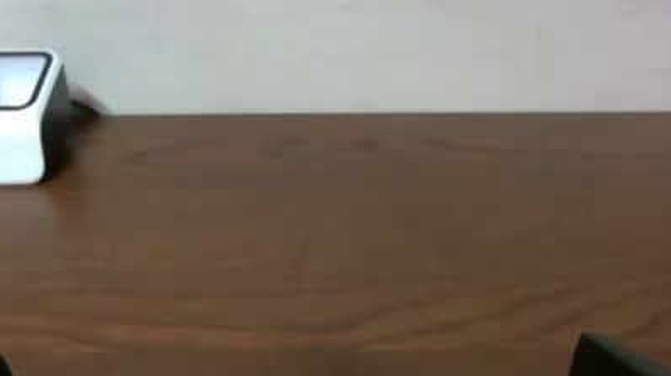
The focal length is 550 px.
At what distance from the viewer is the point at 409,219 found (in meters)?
0.435

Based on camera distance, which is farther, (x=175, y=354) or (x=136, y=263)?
(x=136, y=263)

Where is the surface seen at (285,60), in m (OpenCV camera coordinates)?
(-0.053, -0.133, 0.571)

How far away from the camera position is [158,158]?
50.3 centimetres

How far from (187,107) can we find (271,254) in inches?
10.62

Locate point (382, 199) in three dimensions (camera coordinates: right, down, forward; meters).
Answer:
(0.037, 0.009, 0.458)

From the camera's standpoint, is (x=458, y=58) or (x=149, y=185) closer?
(x=149, y=185)

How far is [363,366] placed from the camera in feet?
1.004

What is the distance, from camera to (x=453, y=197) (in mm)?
466

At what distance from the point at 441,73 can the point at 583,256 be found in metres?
0.261

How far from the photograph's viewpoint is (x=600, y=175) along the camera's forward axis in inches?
20.02

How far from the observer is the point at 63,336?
1.012ft

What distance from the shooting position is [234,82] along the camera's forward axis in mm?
579

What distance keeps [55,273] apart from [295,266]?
16.4 centimetres

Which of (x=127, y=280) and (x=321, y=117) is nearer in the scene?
(x=127, y=280)

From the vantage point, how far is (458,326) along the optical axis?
0.337 m

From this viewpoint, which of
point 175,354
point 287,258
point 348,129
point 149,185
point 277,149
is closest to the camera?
point 175,354

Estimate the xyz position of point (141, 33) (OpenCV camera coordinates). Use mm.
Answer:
(-198, -158, 544)

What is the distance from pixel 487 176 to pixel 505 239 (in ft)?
0.307

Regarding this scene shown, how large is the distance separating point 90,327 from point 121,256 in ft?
0.230

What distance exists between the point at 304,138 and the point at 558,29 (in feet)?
0.917

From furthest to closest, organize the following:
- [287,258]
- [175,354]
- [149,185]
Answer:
[149,185] > [287,258] > [175,354]

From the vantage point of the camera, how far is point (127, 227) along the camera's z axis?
404 millimetres
